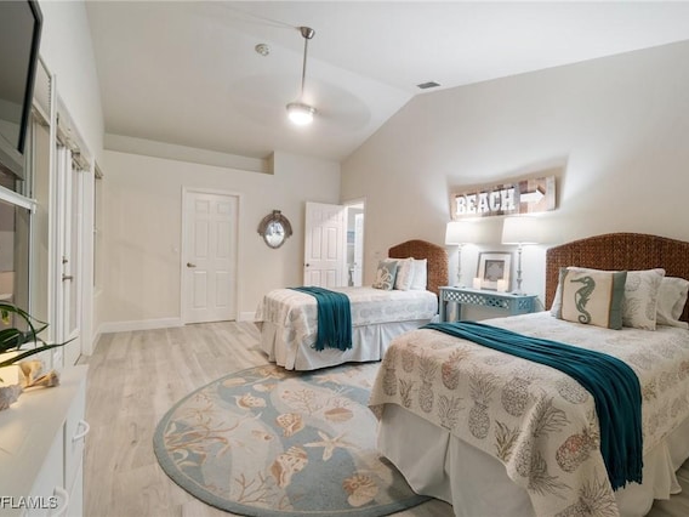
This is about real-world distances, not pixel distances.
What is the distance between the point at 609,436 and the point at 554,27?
110 inches

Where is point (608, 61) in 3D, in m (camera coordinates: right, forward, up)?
(2.21, 2.83, 1.65)

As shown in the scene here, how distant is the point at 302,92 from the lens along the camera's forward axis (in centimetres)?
437

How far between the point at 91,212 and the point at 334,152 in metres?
3.58

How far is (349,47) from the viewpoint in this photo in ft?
11.3

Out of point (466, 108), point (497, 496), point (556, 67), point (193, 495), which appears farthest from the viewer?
point (466, 108)

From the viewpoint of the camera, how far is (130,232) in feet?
16.6

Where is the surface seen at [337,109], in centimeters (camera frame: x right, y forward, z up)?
(-8, 485, 205)

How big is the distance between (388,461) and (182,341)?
3372 mm

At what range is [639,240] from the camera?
2596 mm

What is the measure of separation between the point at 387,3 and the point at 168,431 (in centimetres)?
343

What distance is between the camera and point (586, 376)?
4.51 feet

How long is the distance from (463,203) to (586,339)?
7.79 feet

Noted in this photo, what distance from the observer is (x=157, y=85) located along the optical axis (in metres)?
4.27

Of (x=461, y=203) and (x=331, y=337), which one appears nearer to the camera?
(x=331, y=337)

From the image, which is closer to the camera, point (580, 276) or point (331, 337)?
point (580, 276)

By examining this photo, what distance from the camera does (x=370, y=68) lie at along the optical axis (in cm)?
384

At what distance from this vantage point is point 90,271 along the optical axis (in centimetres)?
397

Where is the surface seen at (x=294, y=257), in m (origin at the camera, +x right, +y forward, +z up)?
(-0.86, 6.16, 0.01)

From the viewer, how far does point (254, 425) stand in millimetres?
2448

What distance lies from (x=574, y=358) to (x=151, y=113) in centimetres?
535

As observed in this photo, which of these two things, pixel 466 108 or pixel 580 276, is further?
pixel 466 108

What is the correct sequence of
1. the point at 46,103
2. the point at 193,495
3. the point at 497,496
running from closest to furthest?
the point at 497,496, the point at 193,495, the point at 46,103
